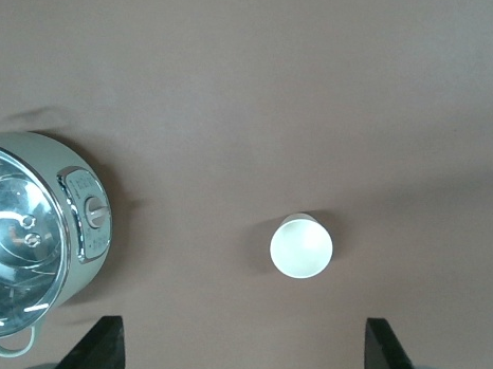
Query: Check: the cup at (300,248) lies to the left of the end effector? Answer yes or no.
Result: No.
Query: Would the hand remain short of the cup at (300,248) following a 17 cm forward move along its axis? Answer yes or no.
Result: Yes.
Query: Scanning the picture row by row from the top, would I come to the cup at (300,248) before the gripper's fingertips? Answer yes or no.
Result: Yes.
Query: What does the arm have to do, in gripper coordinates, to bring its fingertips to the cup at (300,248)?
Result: Right by 4.8 cm / down by 4.7 cm / forward by 34.4 cm.
